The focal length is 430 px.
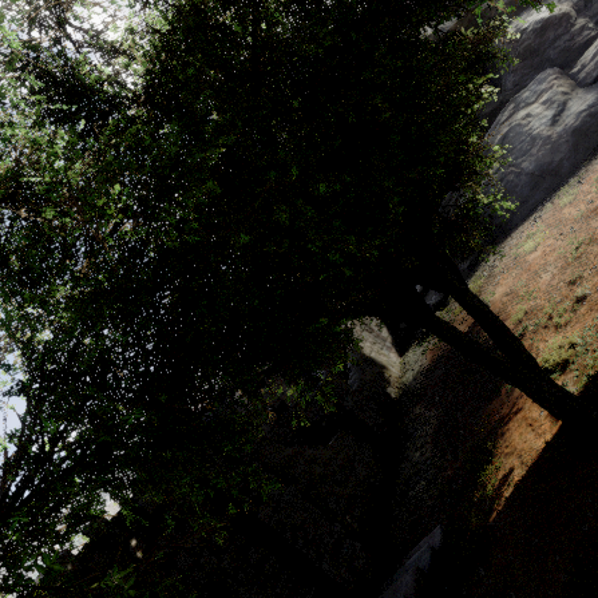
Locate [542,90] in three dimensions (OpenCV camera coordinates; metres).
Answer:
(10.10, -8.61, 17.93)

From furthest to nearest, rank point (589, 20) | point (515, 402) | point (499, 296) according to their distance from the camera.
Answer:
1. point (589, 20)
2. point (499, 296)
3. point (515, 402)

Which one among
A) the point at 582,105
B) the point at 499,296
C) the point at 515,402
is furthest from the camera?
the point at 582,105

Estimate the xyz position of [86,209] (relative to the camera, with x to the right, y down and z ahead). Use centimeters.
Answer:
(-167, -70, 338)

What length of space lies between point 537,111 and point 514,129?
1020mm

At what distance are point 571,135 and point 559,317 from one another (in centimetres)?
959

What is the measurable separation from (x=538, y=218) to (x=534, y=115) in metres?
4.70

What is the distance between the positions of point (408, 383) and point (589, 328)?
344 inches

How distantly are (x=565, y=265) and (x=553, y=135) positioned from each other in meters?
7.65

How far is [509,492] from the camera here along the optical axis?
26.8ft

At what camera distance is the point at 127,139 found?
4.93 m

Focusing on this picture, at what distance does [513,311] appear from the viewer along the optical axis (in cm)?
1317

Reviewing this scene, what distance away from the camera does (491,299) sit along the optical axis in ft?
50.4

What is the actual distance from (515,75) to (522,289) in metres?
12.1

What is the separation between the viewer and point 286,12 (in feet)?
17.1

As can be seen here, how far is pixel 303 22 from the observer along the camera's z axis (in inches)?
198

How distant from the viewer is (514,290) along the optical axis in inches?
553

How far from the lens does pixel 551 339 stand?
10.3 metres

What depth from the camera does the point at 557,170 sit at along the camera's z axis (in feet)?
55.7

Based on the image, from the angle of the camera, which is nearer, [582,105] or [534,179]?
[582,105]

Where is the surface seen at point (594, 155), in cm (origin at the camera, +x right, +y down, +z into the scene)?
(1073, -516, 1562)

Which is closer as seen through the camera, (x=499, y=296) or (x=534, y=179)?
(x=499, y=296)

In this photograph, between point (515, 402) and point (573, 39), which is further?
point (573, 39)
